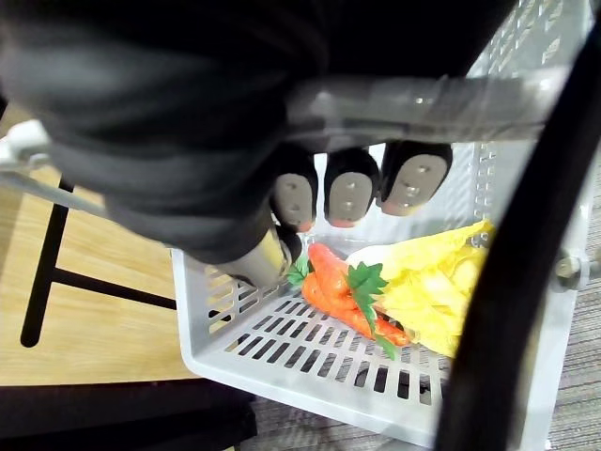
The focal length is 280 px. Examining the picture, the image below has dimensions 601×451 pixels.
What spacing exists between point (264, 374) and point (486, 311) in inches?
8.81

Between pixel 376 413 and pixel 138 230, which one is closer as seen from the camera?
pixel 138 230

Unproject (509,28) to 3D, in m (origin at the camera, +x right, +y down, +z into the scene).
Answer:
(0.158, -0.151, 0.202)

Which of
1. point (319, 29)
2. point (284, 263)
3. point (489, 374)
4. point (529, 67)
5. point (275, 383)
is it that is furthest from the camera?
point (275, 383)

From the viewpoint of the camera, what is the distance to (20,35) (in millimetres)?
38

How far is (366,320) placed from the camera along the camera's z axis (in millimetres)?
289

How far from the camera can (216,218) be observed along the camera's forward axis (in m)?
0.065

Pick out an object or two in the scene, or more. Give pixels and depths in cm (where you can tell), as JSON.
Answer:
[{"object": "pale yellow cabbage", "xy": [427, 287]}, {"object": "handle", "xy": [432, 94], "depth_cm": 6.2}, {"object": "white basket", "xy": [310, 357], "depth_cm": 27.4}]

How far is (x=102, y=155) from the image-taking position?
0.050 meters

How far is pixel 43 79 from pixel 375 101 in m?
0.059

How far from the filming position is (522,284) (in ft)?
0.224

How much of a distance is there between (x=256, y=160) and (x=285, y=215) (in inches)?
1.86

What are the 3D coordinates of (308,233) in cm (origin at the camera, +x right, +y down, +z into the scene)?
(2.0, -0.4, 36.7)

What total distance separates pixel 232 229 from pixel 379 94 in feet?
0.150

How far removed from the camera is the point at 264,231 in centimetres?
8.4

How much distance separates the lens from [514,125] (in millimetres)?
62

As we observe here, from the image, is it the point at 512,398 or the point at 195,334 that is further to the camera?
the point at 195,334

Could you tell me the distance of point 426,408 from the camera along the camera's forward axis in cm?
20.8
